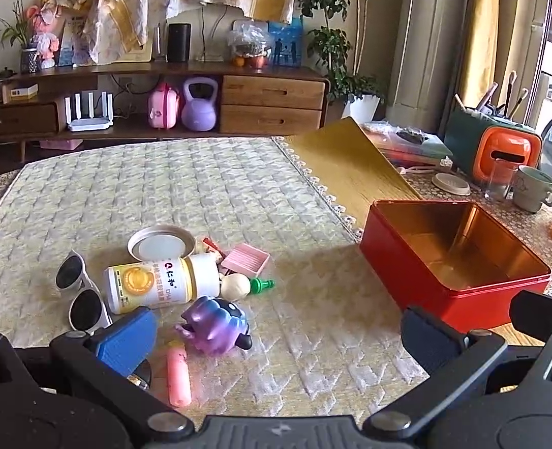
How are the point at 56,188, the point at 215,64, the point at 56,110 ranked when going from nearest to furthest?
the point at 56,188 → the point at 56,110 → the point at 215,64

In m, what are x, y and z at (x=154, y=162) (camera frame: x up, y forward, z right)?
(0.113, 0.661, -0.220)

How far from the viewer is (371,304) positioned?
39.3 centimetres

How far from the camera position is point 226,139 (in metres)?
0.797

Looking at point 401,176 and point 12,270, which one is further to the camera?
point 401,176

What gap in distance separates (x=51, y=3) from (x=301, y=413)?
7.220ft

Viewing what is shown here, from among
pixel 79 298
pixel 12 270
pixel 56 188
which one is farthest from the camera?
pixel 56 188

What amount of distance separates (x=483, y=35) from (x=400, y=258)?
5.390ft

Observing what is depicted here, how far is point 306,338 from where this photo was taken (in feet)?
1.125

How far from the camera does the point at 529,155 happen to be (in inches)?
27.43

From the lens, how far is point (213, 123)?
182.4 centimetres

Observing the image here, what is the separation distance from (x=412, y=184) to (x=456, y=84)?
127.9 cm

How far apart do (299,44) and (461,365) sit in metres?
2.148

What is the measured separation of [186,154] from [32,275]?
15.80 inches

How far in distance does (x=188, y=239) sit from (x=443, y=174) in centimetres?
57.0

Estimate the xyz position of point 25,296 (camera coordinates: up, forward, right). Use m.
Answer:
(-0.077, 0.335, -0.266)

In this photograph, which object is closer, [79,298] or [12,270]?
[79,298]

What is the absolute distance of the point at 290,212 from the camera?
0.549 m

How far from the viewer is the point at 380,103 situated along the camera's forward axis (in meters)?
1.970

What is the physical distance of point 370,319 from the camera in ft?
1.216

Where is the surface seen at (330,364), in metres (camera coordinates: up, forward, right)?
(-0.123, 0.317, 0.047)

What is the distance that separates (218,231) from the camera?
0.486 meters

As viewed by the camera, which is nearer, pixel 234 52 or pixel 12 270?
pixel 12 270
